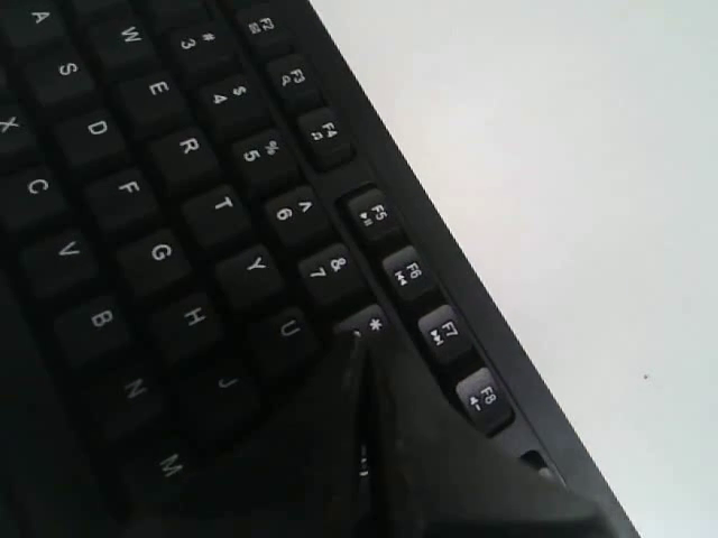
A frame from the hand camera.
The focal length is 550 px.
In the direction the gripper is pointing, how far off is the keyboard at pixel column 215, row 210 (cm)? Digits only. 4
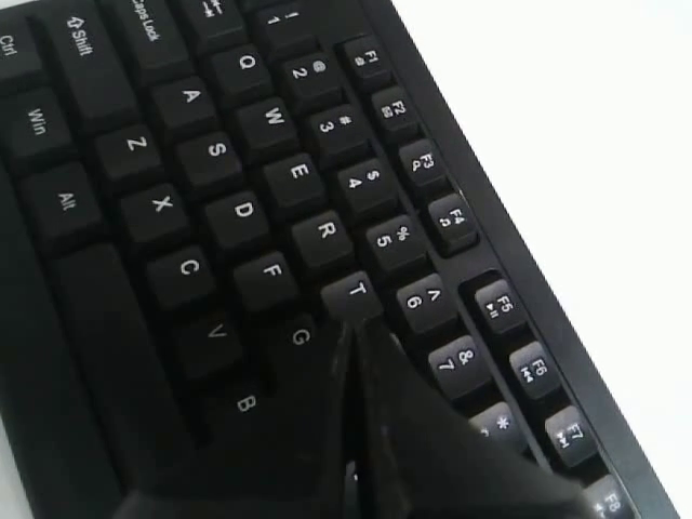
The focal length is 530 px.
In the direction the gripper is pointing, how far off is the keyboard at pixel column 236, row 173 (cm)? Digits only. 4
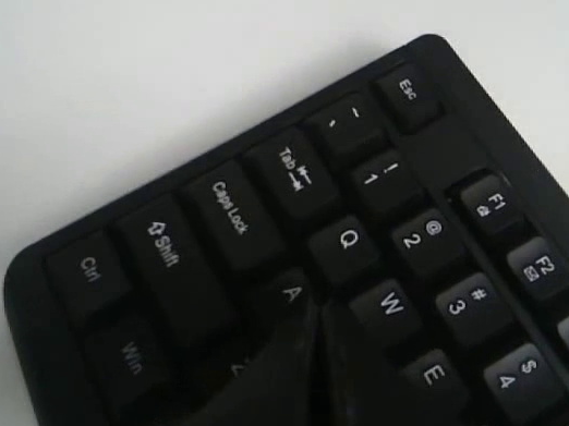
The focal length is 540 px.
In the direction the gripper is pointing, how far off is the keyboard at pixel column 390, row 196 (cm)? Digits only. 3
